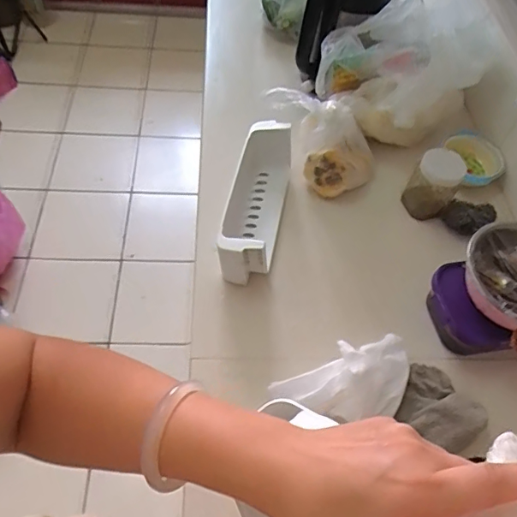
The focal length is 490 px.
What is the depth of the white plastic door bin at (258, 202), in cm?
76.5
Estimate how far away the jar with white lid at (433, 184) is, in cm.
79.4
